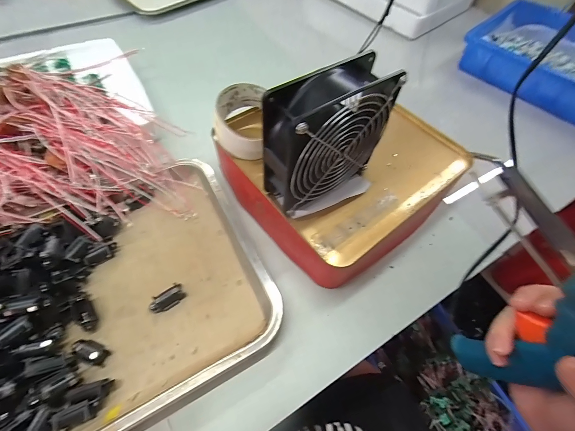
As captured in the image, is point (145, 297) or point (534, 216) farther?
point (145, 297)

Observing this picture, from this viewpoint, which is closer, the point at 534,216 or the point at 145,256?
the point at 534,216

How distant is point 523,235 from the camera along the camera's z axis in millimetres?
195

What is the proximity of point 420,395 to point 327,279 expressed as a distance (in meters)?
0.59

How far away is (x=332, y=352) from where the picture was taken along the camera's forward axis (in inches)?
11.04

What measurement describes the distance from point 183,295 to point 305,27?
713 mm

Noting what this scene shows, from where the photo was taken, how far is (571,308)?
0.592 ft

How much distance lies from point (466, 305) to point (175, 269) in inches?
28.89

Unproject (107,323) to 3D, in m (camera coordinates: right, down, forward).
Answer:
(-0.181, 0.109, 0.279)

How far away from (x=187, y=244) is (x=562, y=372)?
1.112ft

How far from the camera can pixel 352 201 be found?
303 mm

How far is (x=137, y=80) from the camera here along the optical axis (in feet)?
1.42

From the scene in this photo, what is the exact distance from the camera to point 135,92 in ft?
1.37

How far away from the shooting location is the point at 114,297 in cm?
29.3

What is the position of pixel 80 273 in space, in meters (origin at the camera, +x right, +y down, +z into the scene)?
(-0.218, 0.061, 0.291)

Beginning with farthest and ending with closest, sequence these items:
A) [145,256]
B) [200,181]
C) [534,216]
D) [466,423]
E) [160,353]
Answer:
[466,423] → [200,181] → [145,256] → [160,353] → [534,216]

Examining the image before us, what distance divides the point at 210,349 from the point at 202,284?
68 mm

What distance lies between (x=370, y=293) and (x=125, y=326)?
0.26 metres

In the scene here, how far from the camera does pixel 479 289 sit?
2.337ft

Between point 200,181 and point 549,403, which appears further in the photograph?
point 200,181

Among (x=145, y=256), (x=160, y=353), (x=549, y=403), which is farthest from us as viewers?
(x=145, y=256)

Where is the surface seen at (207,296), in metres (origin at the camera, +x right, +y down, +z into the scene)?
(-0.086, 0.087, 0.299)

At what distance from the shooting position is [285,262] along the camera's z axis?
31.4 cm
